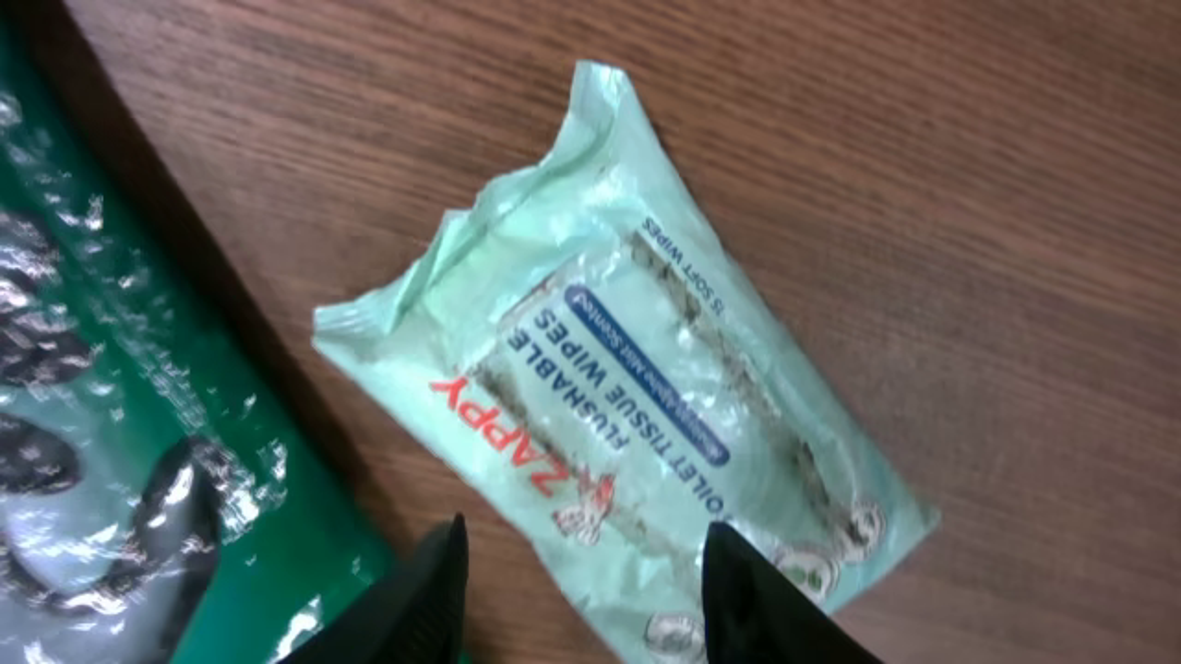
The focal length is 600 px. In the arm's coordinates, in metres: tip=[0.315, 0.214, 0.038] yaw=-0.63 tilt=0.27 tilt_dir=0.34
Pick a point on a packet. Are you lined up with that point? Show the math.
Packet: at (576, 351)
Where the gripper would land: (558, 453)
Error right in the image: about 0.004 m
Error up in the image: about 0.022 m
Image right, in the arm's axes = (cos(yaw), sin(yaw)) = (cos(-0.63), sin(-0.63)) = (0.808, -0.589)
Image up, in the arm's axes = (-sin(yaw), cos(yaw)) = (0.589, 0.808)
Move = error right * image right + error up * image up = 0.004 * (0.808, -0.589) + 0.022 * (0.589, 0.808) = (0.016, 0.015) m
New position = tip + move = (0.315, 0.214) + (0.016, 0.015) = (0.331, 0.229) m
Distance to move = sqrt(0.016^2 + 0.015^2) = 0.022 m
Lined up (within 0.02 m)? 0.022 >= 0.02, so no
